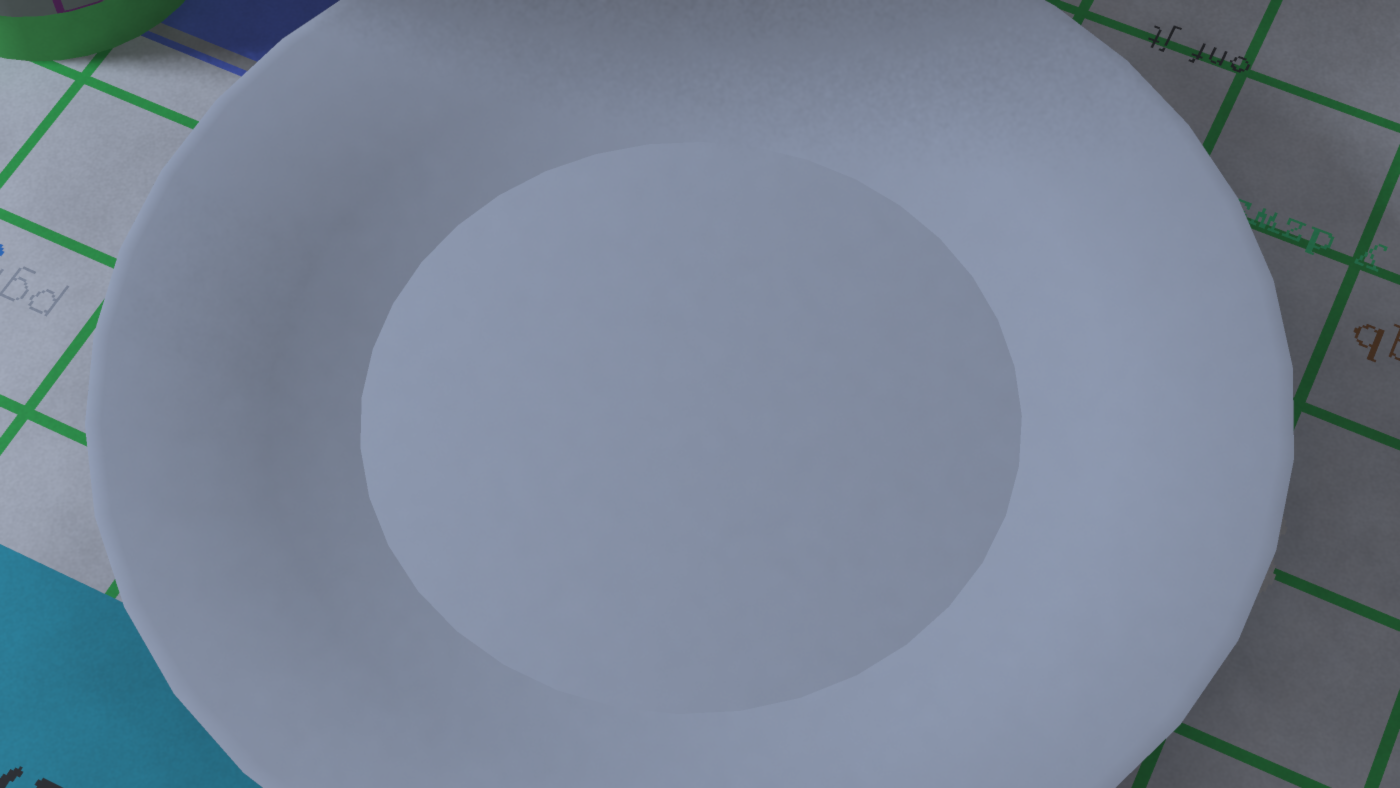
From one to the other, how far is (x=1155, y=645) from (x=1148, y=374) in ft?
0.20

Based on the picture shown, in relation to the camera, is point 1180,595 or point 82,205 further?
point 82,205

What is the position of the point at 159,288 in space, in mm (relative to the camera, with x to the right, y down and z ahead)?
(-105, -21, 440)

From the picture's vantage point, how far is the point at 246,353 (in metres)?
0.44

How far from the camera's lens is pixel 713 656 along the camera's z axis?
41.9cm

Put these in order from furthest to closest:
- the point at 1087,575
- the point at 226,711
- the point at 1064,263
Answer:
1. the point at 1064,263
2. the point at 1087,575
3. the point at 226,711

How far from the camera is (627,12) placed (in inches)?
19.06

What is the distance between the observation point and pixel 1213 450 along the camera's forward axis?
424 millimetres

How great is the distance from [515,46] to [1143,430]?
0.15 m

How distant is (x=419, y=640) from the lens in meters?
0.42

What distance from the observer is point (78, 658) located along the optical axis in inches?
16.69

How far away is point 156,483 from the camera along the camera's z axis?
1.376 ft

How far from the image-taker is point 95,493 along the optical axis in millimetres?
414

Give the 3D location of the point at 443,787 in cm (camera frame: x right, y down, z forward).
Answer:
(-4.5, 6.8, 39.3)

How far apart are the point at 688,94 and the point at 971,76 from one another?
60 mm

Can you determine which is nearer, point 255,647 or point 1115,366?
point 255,647

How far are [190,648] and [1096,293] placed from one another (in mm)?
189
